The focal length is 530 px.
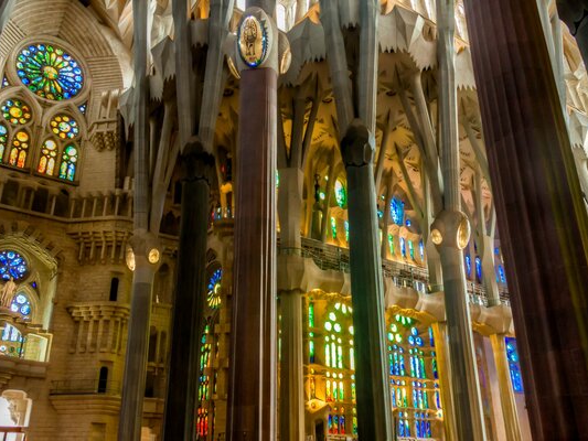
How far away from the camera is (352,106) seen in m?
14.6

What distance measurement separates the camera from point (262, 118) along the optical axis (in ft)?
35.1

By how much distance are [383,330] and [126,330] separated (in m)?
11.1

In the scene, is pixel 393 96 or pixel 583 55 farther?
pixel 393 96

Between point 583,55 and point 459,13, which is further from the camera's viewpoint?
point 459,13

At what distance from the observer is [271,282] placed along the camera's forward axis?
9.77 m

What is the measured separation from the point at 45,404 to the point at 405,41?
1708 centimetres

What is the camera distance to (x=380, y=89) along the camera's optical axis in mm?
19512

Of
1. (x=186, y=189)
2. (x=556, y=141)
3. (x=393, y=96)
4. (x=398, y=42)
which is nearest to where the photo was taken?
(x=556, y=141)

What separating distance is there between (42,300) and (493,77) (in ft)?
61.6

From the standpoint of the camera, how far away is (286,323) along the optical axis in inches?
616

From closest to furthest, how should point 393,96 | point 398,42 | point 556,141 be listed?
1. point 556,141
2. point 398,42
3. point 393,96

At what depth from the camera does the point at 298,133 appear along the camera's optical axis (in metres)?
17.8

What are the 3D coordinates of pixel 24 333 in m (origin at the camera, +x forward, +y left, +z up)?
(18.22, 9.37, -3.94)

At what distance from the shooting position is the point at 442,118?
55.2 ft

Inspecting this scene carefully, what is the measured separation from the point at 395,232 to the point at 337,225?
146 inches

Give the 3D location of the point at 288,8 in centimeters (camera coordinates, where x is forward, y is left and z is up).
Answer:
(2077, 22, 833)

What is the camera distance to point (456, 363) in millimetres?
15128

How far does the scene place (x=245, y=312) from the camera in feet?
30.5

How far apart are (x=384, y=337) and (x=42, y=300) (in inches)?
558

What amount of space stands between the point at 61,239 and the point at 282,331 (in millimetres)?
10331

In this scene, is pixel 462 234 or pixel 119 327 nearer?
pixel 462 234

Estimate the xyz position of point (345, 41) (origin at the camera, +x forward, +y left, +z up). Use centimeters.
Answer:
(1550, -151, 524)
